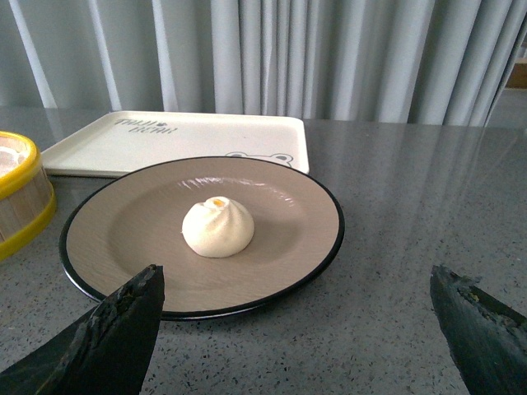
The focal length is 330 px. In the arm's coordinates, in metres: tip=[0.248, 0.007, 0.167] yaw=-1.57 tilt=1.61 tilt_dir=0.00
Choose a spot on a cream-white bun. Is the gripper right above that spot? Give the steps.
Cream-white bun: pixel (217, 226)
Going straight down, the gripper lands: below the picture
Error right in the picture ≈ -0.045 m
Error up in the picture ≈ 0.138 m
Picture right, in the arm's axes = (cos(yaw), sin(yaw)) = (cos(-1.57), sin(-1.57)) = (0.001, -1.000)
Picture up, in the arm's axes = (-sin(yaw), cos(yaw)) = (1.000, 0.001)
Move = error right × picture right + error up × picture up = -0.045 × (0.001, -1.000) + 0.138 × (1.000, 0.001) = (0.138, 0.045) m
Goal = tip + move = (0.248, 0.007) + (0.138, 0.045) = (0.386, 0.052) m
Distance to move = √(0.138² + 0.045²) = 0.145 m
Lined up (within 0.02 m)? 0.145 ≥ 0.02, so no
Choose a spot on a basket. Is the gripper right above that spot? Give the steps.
Basket: pixel (20, 202)
Going straight down, the gripper lands: below the picture
Error right in the picture ≈ -0.235 m
Error up in the picture ≈ 0.188 m
Picture right, in the arm's axes = (cos(yaw), sin(yaw)) = (cos(-1.57), sin(-1.57)) = (0.001, -1.000)
Picture up, in the arm's axes = (-sin(yaw), cos(yaw)) = (1.000, 0.001)
Move = error right × picture right + error up × picture up = -0.235 × (0.001, -1.000) + 0.188 × (1.000, 0.001) = (0.188, 0.235) m
Goal = tip + move = (0.248, 0.007) + (0.188, 0.235) = (0.436, 0.242) m
Distance to move = √(0.188² + 0.235²) = 0.301 m
Lined up (within 0.02 m)? 0.301 ≥ 0.02, so no
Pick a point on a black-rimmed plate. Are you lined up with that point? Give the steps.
Black-rimmed plate: pixel (124, 223)
Going straight down, the gripper lands: below the picture
Error right in the picture ≈ -0.132 m
Error up in the picture ≈ 0.167 m
Picture right, in the arm's axes = (cos(yaw), sin(yaw)) = (cos(-1.57), sin(-1.57)) = (0.001, -1.000)
Picture up, in the arm's axes = (-sin(yaw), cos(yaw)) = (1.000, 0.001)
Move = error right × picture right + error up × picture up = -0.132 × (0.001, -1.000) + 0.167 × (1.000, 0.001) = (0.167, 0.132) m
Goal = tip + move = (0.248, 0.007) + (0.167, 0.132) = (0.415, 0.139) m
Distance to move = √(0.167² + 0.132²) = 0.213 m
Lined up (within 0.02 m)? 0.213 ≥ 0.02, so no
